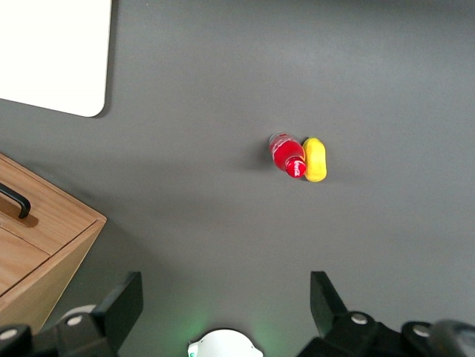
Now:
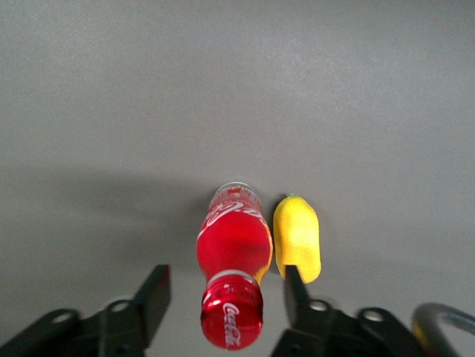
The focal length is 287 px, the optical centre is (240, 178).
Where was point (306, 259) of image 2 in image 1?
[319, 168]
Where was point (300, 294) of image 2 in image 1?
on the gripper
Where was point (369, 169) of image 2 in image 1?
[352, 122]
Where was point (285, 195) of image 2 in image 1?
[308, 137]
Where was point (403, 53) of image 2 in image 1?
[370, 59]
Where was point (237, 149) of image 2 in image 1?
[282, 114]
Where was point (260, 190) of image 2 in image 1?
[294, 135]
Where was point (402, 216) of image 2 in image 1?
[371, 147]
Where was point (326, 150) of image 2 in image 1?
[329, 113]
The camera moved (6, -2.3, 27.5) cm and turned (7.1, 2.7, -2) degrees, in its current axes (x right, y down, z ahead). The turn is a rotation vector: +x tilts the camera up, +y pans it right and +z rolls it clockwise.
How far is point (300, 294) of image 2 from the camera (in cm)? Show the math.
Match in image 1: it moves with the camera, so can't triangulate
Estimated depth ≈ 11.3 cm
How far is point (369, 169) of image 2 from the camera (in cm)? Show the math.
Match in image 1: (352, 122)
Lens distortion: small
Corrected for the turn = (352, 122) rotated by (-7.1, -2.7, 2) degrees = (336, 162)
Parallax in x = 336 − 369 = -33 px
Pixels from centre = 336 − 240 = 96 px
Depth = (focal length × move right − pixels from centre × move ahead) ÷ parallax = (287 × 6 − 96 × 27.5) ÷ (-33) = (1722 − 2640) ÷ (-33) = -918 ÷ (-33) = 27.8 cm
